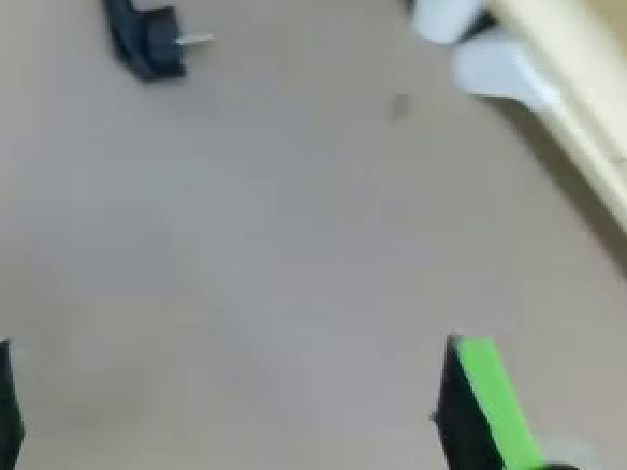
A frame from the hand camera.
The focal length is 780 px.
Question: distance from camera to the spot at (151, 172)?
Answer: about 384 millimetres

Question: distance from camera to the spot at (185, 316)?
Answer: about 382 millimetres

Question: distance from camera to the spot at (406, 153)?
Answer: about 422 millimetres

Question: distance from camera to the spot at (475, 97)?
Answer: about 436 millimetres

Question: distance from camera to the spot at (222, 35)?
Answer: about 400 millimetres

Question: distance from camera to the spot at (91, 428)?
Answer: about 365 millimetres

